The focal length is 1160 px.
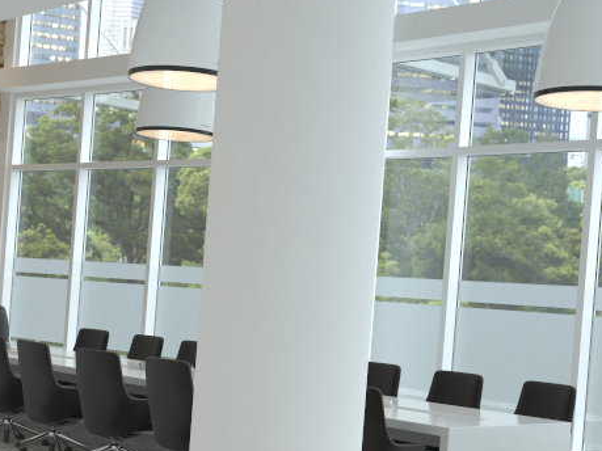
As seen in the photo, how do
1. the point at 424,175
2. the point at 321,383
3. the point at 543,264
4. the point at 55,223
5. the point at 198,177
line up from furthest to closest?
the point at 55,223
the point at 198,177
the point at 424,175
the point at 543,264
the point at 321,383

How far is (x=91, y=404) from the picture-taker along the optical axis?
346 inches

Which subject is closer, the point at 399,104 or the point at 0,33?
the point at 399,104

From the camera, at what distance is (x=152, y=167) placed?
15.8 m

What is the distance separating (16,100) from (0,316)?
18.3 ft

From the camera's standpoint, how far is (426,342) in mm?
12692

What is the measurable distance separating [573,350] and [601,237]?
1.11 metres

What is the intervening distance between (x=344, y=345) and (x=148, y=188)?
11933 mm

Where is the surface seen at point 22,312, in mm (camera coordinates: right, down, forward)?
(-4209, 1315, 17322)

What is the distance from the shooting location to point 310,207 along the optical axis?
164 inches

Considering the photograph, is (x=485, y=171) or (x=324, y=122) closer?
(x=324, y=122)

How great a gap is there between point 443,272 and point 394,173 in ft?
4.64

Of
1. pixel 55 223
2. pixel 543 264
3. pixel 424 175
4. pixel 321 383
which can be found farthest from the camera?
pixel 55 223

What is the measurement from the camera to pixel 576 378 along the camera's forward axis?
36.9 feet

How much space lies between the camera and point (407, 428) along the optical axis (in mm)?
7466

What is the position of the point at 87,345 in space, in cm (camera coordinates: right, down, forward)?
(-239, 134, 1281)

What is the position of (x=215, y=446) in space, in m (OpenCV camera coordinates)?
(-0.31, 0.80, 4.19)

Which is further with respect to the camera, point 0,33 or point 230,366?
point 0,33

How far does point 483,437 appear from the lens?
7.54 metres

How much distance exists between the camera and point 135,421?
28.6ft

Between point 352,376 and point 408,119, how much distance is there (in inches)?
360

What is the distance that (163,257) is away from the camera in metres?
15.6

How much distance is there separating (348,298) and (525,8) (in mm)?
8016
